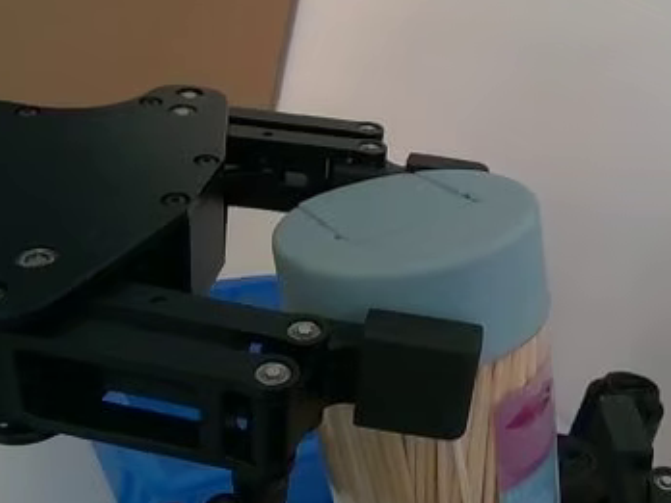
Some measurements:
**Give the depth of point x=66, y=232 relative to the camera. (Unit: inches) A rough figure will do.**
5 inches

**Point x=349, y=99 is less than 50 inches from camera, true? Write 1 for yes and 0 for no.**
1

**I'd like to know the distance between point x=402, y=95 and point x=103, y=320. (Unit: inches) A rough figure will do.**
26 inches

